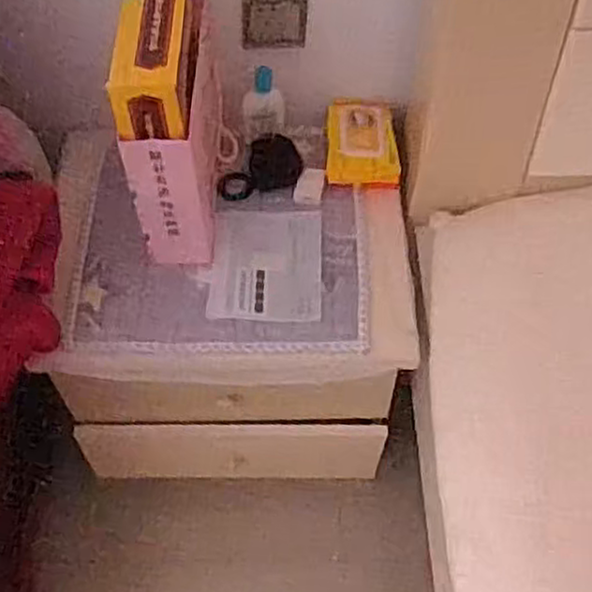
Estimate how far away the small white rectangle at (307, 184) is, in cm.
105.7
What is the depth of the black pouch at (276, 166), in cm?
106.7
